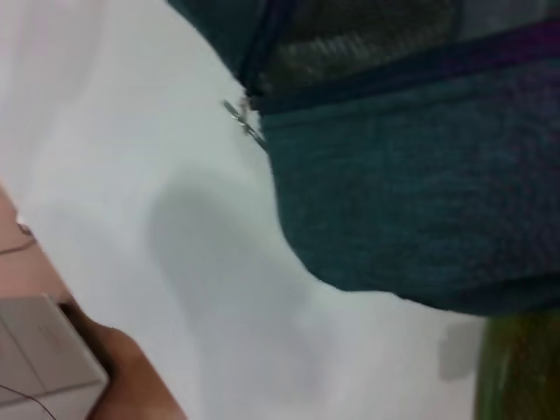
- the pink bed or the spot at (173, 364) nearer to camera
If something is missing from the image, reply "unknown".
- unknown
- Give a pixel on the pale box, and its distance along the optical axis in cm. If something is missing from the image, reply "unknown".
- (39, 351), 132 centimeters
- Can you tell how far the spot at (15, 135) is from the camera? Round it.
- 51 centimeters, roughly.
